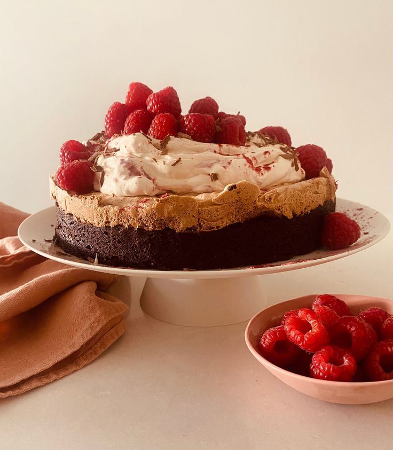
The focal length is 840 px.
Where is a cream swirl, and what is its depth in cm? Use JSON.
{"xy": [189, 167], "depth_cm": 63.8}
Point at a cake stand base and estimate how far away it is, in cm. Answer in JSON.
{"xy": [202, 301], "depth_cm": 65.8}
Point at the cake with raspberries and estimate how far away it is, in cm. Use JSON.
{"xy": [189, 189], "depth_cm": 63.6}
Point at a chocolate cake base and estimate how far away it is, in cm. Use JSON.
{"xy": [196, 243], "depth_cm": 62.4}
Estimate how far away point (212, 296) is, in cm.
65.9
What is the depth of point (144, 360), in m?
0.609
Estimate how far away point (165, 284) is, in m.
0.675
